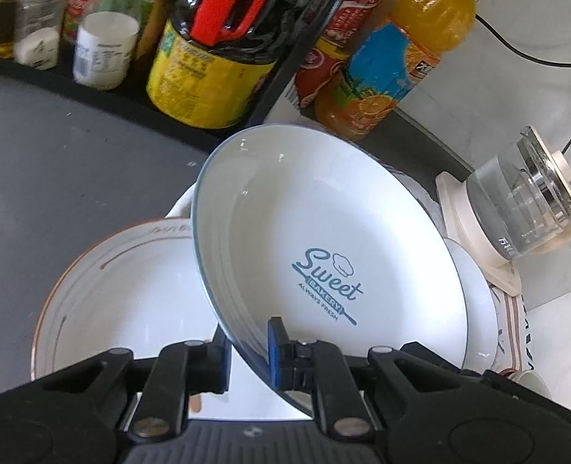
Which has more distance from the camera: the surface at (70, 143) or the surface at (497, 239)? Answer in a sentence.
Answer: My answer is the surface at (497, 239).
Which one is farther, camera-wise: the surface at (122, 115) or the surface at (441, 344)? Answer in a sentence.
Answer: The farther one is the surface at (122, 115).
Compute the depth of the surface at (254, 117) in camera coordinates. Tell me briefly.
Answer: Looks like 10.7 inches.
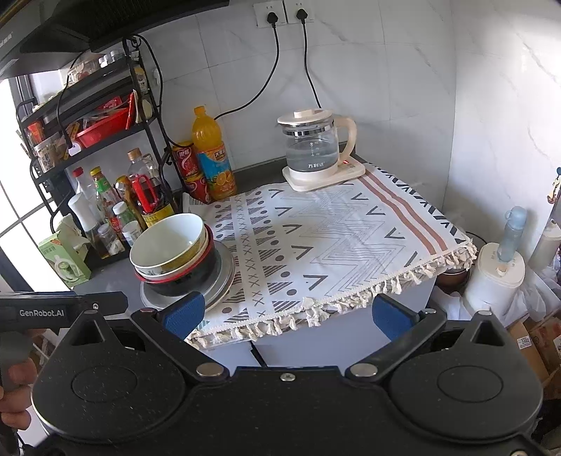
Which one is farther, camera-wise: the surface at (258, 143) or the surface at (461, 212)? Answer in a sentence.
Answer: The farther one is the surface at (461, 212).
Compute the depth of the surface at (315, 59) in camera coordinates. Tell me briefly.
Answer: Looks like 25.8 inches.
